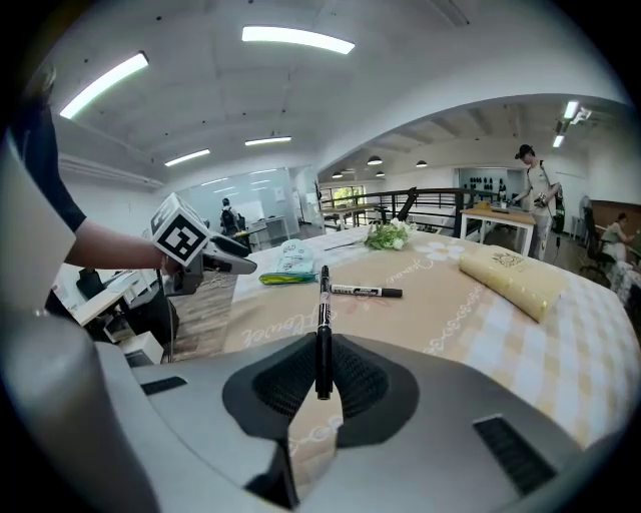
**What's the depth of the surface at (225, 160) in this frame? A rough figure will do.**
Close to 359cm.

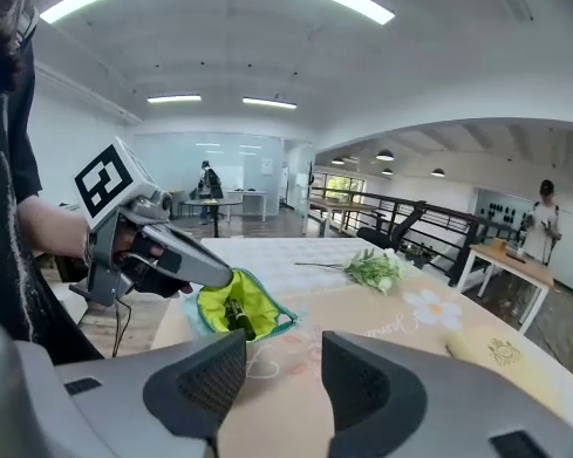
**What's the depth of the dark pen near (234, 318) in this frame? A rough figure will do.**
Close to 17cm.

